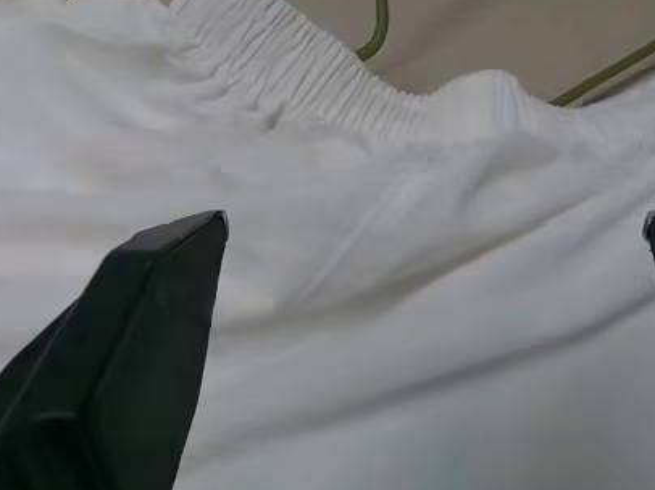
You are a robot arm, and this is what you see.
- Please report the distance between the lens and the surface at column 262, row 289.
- About 17.6 cm.
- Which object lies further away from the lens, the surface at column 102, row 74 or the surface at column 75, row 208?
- The surface at column 102, row 74.
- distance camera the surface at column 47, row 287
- About 18.5 cm.
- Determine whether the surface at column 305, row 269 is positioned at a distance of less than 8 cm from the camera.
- No.
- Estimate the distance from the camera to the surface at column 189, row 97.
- About 23.5 cm.
